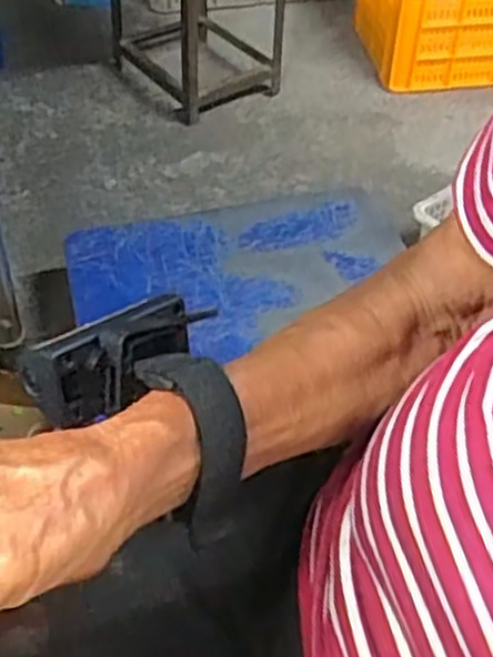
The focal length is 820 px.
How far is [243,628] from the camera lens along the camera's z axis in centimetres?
40.0

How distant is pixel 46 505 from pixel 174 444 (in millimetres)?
58

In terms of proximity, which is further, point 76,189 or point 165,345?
point 76,189

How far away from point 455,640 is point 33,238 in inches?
48.51

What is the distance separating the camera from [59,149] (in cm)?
160.8

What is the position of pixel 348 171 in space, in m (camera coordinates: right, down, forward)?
(0.191, -0.300, 1.551)

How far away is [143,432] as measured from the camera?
0.27 m

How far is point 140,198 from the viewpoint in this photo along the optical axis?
149.7 centimetres

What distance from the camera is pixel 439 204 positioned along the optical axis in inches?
48.26

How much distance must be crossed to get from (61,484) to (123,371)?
7.7cm

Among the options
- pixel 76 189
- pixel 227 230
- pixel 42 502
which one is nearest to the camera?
pixel 42 502

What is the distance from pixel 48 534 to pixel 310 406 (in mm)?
135

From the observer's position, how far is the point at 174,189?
4.978 ft

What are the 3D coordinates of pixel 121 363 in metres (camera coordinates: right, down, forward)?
(-0.047, 0.013, 0.304)

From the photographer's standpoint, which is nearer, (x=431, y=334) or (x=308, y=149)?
(x=431, y=334)

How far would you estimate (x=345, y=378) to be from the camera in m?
0.34

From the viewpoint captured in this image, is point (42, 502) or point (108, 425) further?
point (108, 425)

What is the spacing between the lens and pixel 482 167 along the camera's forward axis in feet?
1.04

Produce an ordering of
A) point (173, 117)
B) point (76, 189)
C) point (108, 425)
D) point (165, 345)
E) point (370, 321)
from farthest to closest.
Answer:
1. point (173, 117)
2. point (76, 189)
3. point (370, 321)
4. point (165, 345)
5. point (108, 425)

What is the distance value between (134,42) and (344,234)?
0.88m

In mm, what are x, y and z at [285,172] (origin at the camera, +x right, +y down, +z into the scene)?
(74, -299, 1554)

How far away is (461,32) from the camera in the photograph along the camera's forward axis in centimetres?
162.5

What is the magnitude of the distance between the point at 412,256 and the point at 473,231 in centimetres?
6.1
